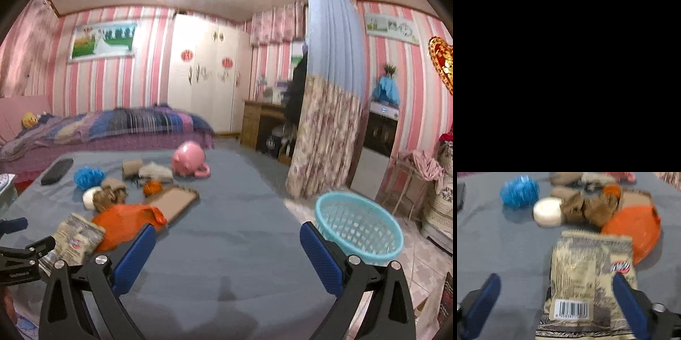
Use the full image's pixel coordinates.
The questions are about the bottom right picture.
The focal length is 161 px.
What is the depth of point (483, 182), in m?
0.403
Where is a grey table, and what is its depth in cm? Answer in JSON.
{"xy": [477, 254], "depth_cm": 20.5}
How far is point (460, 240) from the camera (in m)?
0.228
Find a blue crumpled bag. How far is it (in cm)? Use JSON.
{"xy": [520, 193], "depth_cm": 26.8}
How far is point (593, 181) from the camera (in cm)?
33.5
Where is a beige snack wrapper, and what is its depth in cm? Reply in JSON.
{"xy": [589, 288], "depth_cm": 13.6}
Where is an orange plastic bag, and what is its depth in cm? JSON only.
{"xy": [636, 228], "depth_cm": 18.8}
